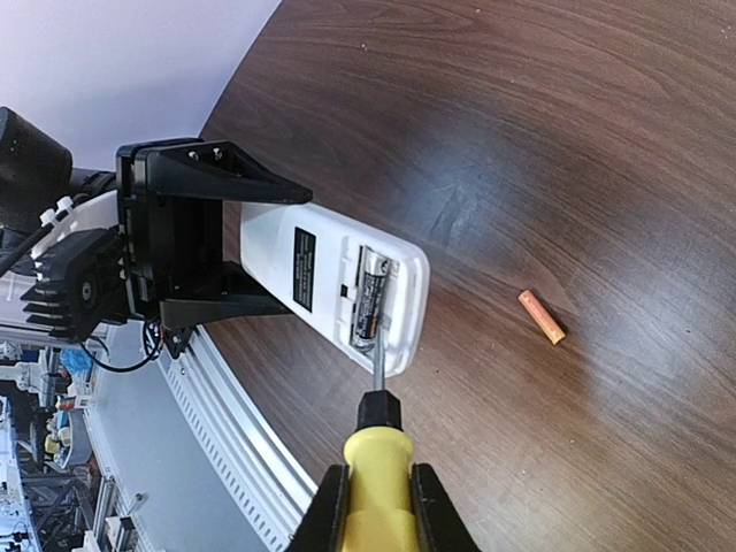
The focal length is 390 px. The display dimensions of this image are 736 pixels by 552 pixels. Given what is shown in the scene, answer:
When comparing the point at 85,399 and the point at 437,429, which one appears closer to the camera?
the point at 437,429

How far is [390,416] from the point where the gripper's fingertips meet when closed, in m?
0.019

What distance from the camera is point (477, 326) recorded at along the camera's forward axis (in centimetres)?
28.6

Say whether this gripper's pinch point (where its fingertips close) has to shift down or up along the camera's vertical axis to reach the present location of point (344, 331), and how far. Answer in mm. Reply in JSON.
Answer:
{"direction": "up", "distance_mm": 30}

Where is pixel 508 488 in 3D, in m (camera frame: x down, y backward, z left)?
(0.159, -0.249, -0.100)

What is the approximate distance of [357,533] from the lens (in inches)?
2.45

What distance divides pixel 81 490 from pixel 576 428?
3873mm

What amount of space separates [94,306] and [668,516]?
0.358m

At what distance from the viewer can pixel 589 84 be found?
0.259 metres

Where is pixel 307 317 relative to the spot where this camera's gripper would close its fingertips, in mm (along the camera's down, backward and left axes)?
(-34, -86, 32)

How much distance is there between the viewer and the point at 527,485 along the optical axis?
0.791 ft

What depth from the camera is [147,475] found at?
1.767 feet

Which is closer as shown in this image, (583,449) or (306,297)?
(306,297)

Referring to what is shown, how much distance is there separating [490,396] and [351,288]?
173mm

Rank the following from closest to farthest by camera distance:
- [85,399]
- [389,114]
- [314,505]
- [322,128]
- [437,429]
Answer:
[314,505] → [437,429] → [389,114] → [322,128] → [85,399]

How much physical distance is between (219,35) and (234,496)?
704mm

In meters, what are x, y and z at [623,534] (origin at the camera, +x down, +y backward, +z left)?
(0.184, -0.193, -0.176)

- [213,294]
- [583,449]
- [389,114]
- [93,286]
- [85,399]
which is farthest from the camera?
[85,399]

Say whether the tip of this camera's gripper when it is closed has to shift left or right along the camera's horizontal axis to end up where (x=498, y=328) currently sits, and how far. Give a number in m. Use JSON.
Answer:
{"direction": "right", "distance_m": 0.090}

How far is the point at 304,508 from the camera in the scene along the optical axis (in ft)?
1.142

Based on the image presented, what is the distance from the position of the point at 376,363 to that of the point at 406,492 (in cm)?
6.5

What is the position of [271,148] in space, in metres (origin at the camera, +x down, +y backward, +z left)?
(-0.157, -0.465, 0.128)

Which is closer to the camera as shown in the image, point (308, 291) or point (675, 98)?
point (308, 291)

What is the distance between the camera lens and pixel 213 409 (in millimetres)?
445

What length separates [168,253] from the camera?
19.7 centimetres

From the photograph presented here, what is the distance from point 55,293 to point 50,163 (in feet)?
0.385

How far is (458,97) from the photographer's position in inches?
12.88
